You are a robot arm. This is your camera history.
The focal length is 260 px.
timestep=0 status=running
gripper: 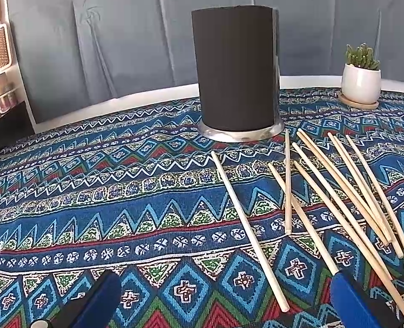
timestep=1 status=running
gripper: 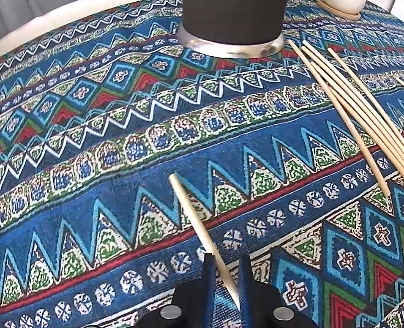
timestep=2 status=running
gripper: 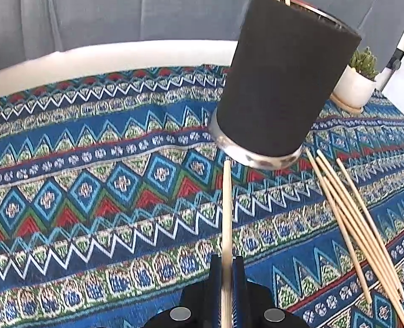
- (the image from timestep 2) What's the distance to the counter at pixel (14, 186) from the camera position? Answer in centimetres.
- 20 cm
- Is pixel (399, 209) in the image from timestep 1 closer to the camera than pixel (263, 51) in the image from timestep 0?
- yes
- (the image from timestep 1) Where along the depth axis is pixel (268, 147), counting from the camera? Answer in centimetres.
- 17 cm
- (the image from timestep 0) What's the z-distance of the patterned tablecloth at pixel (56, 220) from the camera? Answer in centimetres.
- 22 cm
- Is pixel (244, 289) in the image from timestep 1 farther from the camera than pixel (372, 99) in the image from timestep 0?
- no
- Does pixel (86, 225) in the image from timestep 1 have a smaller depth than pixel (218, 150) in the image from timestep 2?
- yes
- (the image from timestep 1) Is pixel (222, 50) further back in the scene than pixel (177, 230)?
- yes
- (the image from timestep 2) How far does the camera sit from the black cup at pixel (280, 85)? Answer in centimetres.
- 21 cm
